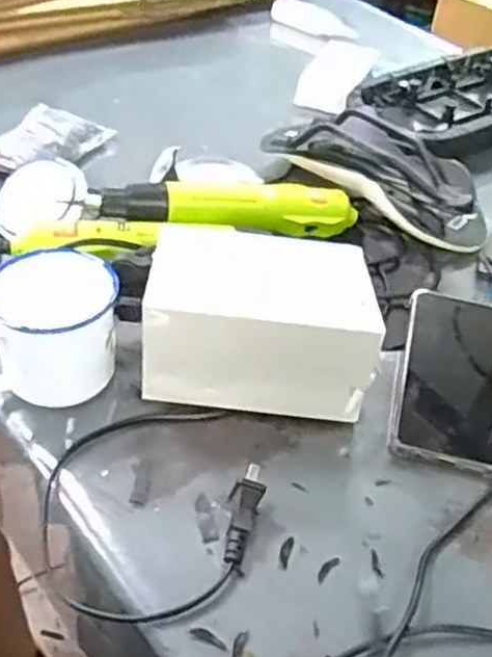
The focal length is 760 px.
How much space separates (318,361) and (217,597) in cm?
16.8

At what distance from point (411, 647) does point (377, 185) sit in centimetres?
43.3

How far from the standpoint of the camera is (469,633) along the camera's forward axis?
17.35 inches

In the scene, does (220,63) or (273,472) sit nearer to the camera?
(273,472)

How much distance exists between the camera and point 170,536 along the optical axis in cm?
47.6

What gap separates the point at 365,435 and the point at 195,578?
165 millimetres

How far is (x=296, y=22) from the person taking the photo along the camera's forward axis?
3.617 ft

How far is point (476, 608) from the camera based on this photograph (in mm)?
457

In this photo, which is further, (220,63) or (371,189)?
(220,63)

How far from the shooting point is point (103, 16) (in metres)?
0.967

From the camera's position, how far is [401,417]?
0.555m

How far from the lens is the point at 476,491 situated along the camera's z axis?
1.706 ft

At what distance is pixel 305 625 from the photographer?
0.438 m

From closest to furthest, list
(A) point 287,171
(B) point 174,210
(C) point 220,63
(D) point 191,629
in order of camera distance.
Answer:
(D) point 191,629, (B) point 174,210, (A) point 287,171, (C) point 220,63

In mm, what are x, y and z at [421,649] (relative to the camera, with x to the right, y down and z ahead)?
(102, 186, 437)

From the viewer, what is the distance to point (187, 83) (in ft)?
3.022

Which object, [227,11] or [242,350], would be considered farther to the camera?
[227,11]

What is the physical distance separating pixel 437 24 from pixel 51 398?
73.44 inches

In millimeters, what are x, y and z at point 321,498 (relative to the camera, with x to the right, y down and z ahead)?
(50, 114, 507)

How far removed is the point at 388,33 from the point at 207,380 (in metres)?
0.775

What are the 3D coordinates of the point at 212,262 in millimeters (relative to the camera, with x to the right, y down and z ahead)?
(-24, -46, 533)

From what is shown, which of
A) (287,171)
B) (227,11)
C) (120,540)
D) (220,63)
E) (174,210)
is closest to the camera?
(120,540)

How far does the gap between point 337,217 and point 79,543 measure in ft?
1.221
